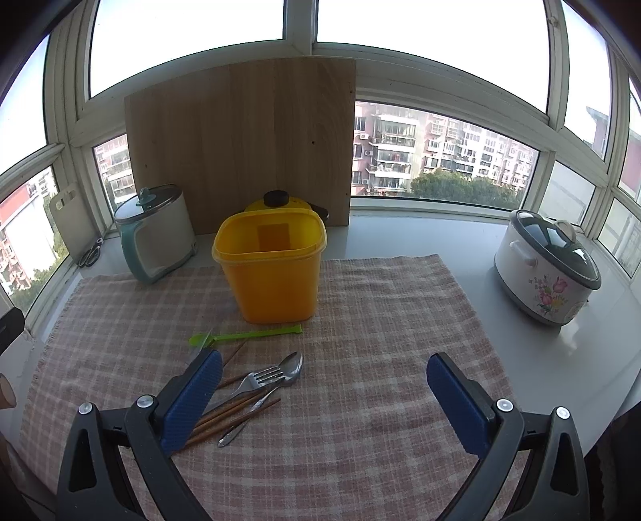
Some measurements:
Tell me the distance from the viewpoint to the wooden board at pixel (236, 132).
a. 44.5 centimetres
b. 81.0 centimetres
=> a
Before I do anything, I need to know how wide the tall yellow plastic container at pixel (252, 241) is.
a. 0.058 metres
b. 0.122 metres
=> b
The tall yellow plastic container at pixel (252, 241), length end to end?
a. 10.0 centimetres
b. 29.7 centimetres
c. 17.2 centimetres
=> c
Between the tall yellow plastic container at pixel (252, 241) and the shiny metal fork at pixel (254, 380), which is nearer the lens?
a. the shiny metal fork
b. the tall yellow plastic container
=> a
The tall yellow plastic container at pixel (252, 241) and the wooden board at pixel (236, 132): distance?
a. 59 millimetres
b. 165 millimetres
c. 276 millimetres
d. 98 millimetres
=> c
